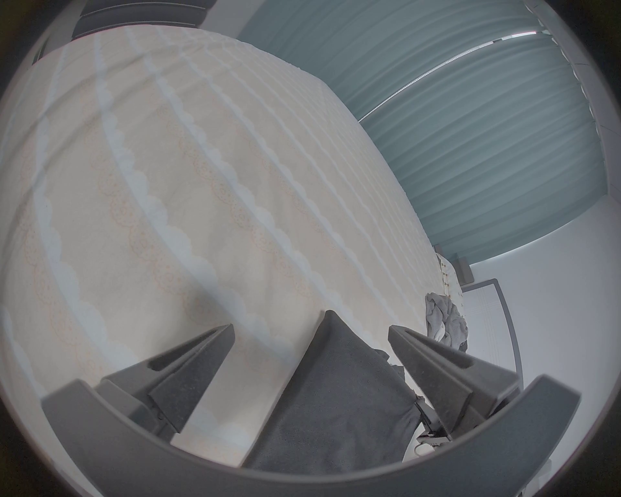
Looking at this photo, what's the depth of the spot at pixel (343, 300) in meters? No need to be exact. 0.19
Estimate depth: the spot at pixel (305, 249). In meters, please. No need to be exact. 0.18
Need the closer of the spot at pixel (302, 103) and the spot at pixel (257, 199) to the camera. spot at pixel (257, 199)
What's farther from the viewpoint: the spot at pixel (310, 387) or the spot at pixel (373, 241)? spot at pixel (373, 241)
Please estimate how far the spot at pixel (343, 300) lies from the spot at pixel (425, 182). In meters, please. No need to be exact. 1.43
Camera distance of the spot at pixel (425, 182) in meters? No need to be exact. 1.14
